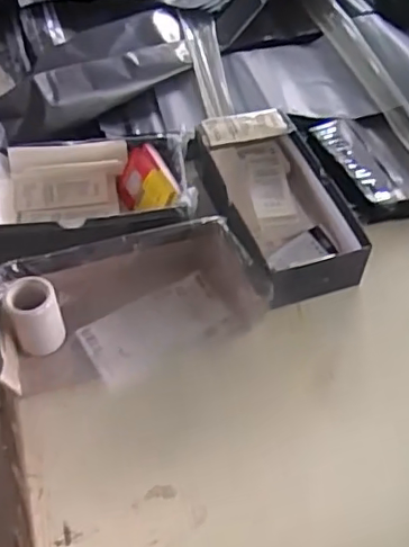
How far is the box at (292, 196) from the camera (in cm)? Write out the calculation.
Endpoints: (231, 115), (331, 293)
Physical size ≈ 21.3 cm
Apparent size = √((331 - 231)² + (293 - 115)²) = 204 px
Focal length ≈ 630 px
Distance from the camera = focal length × physical size / apparent size = 630 × 21.3 / 204 = 65.8 cm
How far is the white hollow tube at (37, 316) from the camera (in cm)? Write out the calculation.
Endpoints: (18, 279), (53, 353)
Physical size ≈ 7.1 cm
Apparent size = √((53 - 18)² + (353 - 279)²) = 82 px
Distance from the camera = focal length × physical size / apparent size = 630 × 7.1 / 82 = 54.5 cm
